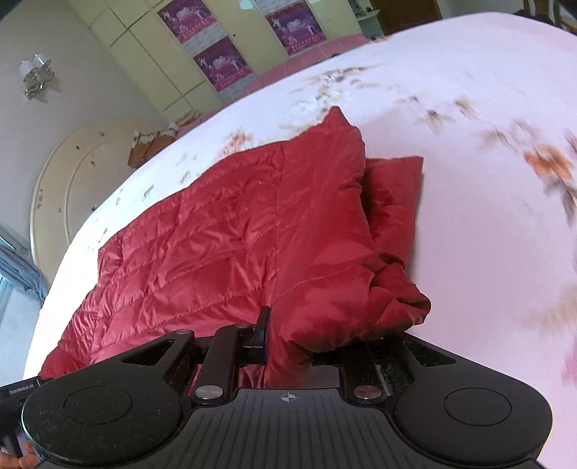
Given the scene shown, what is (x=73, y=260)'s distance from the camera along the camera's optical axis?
0.658m

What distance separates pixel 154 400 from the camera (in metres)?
0.050

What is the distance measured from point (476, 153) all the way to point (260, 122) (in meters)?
0.395

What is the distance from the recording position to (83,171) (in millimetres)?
1210

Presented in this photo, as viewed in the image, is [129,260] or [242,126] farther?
[242,126]

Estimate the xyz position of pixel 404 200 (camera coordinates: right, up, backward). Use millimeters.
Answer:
(84, 35, -178)

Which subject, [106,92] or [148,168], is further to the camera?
[106,92]

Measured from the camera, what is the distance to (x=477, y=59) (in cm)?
28.4

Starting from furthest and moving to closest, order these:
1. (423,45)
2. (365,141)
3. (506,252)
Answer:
(423,45), (365,141), (506,252)

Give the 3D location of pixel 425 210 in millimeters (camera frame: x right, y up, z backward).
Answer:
(112, 32, -198)

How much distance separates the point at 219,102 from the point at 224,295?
8.377 ft

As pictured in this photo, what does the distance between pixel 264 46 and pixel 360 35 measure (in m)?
0.897

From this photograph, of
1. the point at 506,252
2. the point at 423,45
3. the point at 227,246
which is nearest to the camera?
the point at 506,252

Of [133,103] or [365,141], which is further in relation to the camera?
[133,103]

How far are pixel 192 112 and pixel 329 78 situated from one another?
88.19 inches

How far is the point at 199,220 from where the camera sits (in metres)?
0.271

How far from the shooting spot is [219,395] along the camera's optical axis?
0.056m

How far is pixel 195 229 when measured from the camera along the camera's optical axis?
266mm

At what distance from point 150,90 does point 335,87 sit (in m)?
2.421

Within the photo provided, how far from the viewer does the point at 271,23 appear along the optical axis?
1661 mm

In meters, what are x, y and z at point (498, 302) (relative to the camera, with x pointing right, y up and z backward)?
(0.138, -0.035, -0.133)

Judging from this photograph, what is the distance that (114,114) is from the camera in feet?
5.070

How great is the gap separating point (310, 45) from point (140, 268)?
2420 mm
